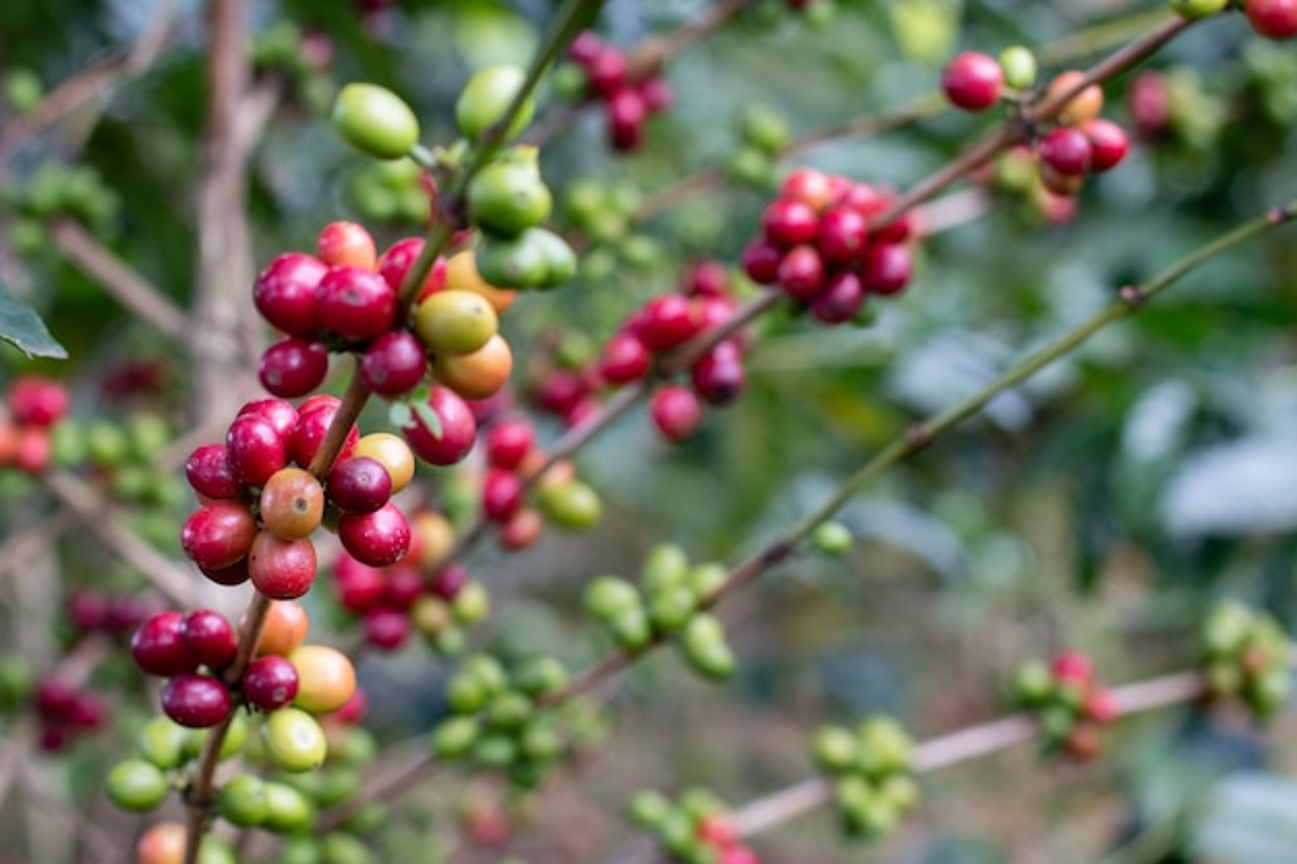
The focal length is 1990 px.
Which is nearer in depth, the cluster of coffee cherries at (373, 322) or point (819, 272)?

cluster of coffee cherries at (373, 322)

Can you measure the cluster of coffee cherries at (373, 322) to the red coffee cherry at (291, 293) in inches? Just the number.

0.7

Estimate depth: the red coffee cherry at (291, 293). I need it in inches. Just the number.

14.0

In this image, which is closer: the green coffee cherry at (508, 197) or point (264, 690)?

green coffee cherry at (508, 197)

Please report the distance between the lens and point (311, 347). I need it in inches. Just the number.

14.4

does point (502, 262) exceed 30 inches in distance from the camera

Nope.

